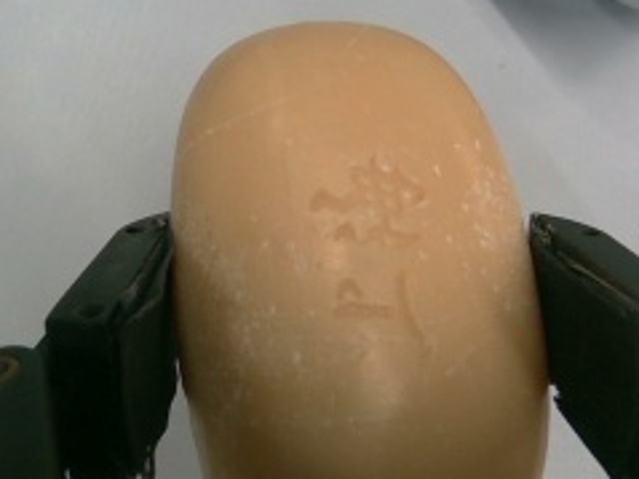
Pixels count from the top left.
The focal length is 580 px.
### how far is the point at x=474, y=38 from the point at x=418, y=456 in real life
6.5 in

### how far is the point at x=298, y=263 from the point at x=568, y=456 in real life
6.0 in

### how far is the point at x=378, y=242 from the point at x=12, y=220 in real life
5.8 in

